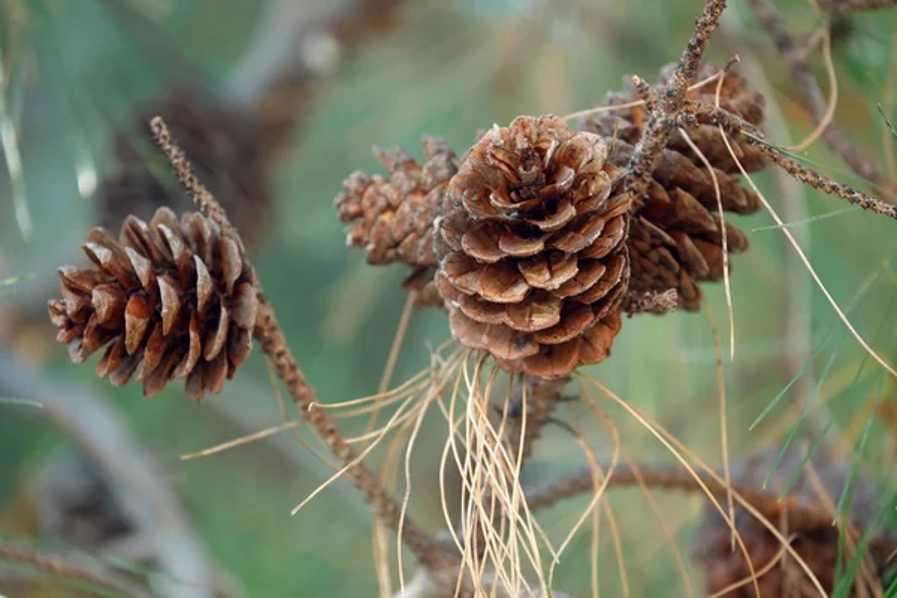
the small pine cone at x=534, y=248_width: 4.4 cm
the dry twig at x=302, y=386_width: 0.5 cm
the dry twig at x=302, y=386 length estimate: 13.5 cm
range to the dry twig at x=302, y=386: 39.1 cm
